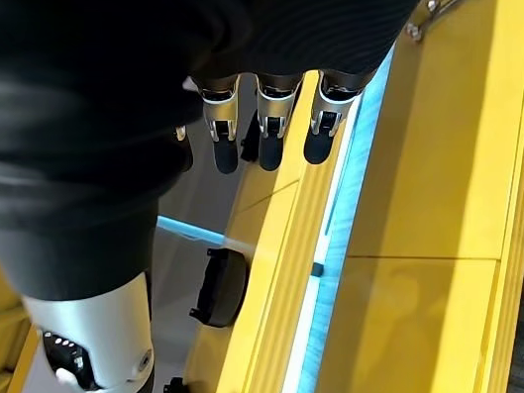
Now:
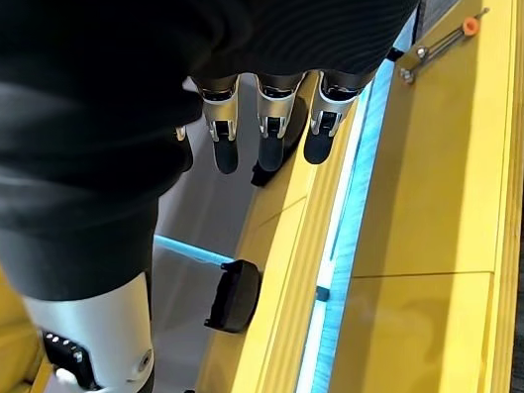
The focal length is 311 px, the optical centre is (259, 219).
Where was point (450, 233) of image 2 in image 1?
[453, 214]
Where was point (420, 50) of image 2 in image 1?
[430, 3]
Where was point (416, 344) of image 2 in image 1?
[411, 331]
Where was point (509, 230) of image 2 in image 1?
[520, 214]
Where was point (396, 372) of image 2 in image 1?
[389, 358]
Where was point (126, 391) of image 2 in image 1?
on the gripper
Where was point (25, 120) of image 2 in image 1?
on the gripper
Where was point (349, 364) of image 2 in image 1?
[341, 344]
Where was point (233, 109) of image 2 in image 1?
on the gripper
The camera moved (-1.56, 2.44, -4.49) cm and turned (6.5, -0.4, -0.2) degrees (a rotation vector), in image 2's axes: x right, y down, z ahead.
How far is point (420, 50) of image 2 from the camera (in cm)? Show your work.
Same point in image 1: (430, 3)
Lens distortion: small
Corrected for the turn = (430, 3) rotated by (-6.5, 0.4, 0.2) degrees = (422, 52)
Disparity in x = 422 − 420 = 2 px, too small to triangulate
Depth by eye ≈ 74.6 cm
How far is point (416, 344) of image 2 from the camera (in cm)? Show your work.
Same point in image 1: (411, 331)
Lens distortion: small
Corrected for the turn = (411, 331) rotated by (-6.5, 0.4, 0.2) degrees = (421, 374)
Disparity in y = 374 − 344 = 30 px
Pixels from centre = 374 − 219 = 155 px
Depth = (focal length × move down − pixels from centre × move ahead) ÷ disparity = (311 × 2.44 − 155 × (-4.49)) ÷ 30 = (758.84 − (-695.95)) ÷ 30 = 1454.79 ÷ 30 = 48.5 cm
